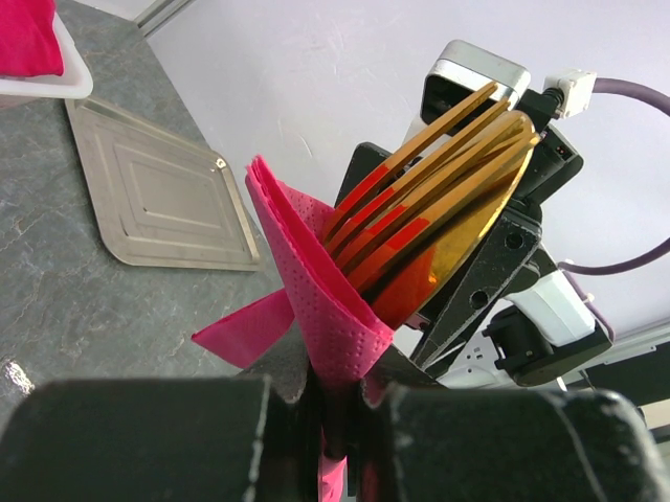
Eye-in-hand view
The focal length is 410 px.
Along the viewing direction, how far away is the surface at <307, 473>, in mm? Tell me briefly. Along the camera's viewing axis, the surface at <307, 473> is 65 mm out.
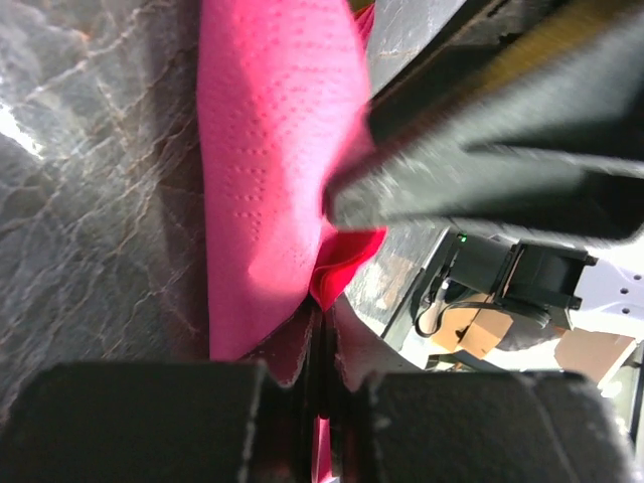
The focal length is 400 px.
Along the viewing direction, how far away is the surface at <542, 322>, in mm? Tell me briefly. Along the camera's viewing axis, the surface at <542, 322> is 400 mm out.
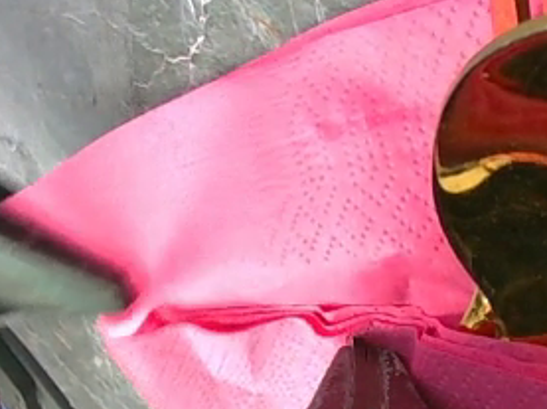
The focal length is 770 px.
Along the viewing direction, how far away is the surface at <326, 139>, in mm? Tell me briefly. Along the camera's viewing axis, the surface at <326, 139> is 128 mm out.
